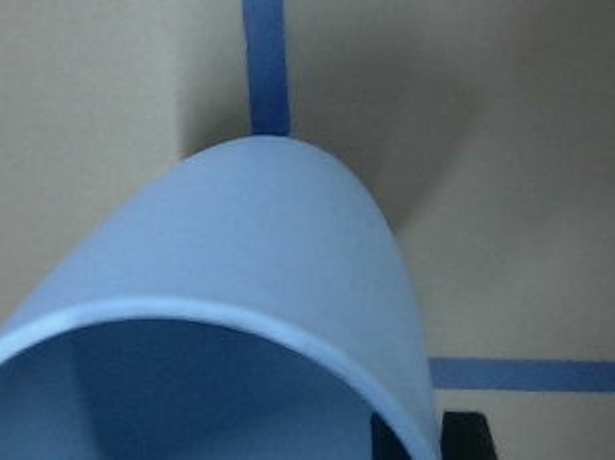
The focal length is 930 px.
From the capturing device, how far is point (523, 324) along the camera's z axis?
0.939 feet

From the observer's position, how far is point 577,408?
299mm

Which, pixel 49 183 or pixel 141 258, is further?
pixel 49 183

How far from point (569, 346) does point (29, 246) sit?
170mm

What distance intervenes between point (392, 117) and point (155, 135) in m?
0.071

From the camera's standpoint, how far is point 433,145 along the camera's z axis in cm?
26.6

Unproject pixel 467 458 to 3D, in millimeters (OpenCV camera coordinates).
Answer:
(24, 34, 143)

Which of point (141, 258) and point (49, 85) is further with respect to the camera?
point (49, 85)

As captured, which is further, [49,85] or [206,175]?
[49,85]

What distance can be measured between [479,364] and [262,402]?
102 mm

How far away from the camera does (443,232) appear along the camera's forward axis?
276mm

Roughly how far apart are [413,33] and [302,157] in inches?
2.68

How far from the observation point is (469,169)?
0.267 meters

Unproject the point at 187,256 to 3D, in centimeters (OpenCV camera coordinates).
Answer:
(-1.8, 0.4, 14.4)

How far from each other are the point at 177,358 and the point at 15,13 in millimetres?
121

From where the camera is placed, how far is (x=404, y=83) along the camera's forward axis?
26.1cm

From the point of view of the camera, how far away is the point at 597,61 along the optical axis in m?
0.250

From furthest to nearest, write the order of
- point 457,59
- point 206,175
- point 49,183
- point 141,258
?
1. point 49,183
2. point 457,59
3. point 206,175
4. point 141,258

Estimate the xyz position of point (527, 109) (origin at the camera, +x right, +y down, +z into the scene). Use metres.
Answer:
(0.062, -0.034, 0.258)

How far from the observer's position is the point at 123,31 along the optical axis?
0.878 ft

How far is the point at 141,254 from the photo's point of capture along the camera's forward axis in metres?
0.146

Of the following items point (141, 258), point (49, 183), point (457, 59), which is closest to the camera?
point (141, 258)

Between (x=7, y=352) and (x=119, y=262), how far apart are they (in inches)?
0.82
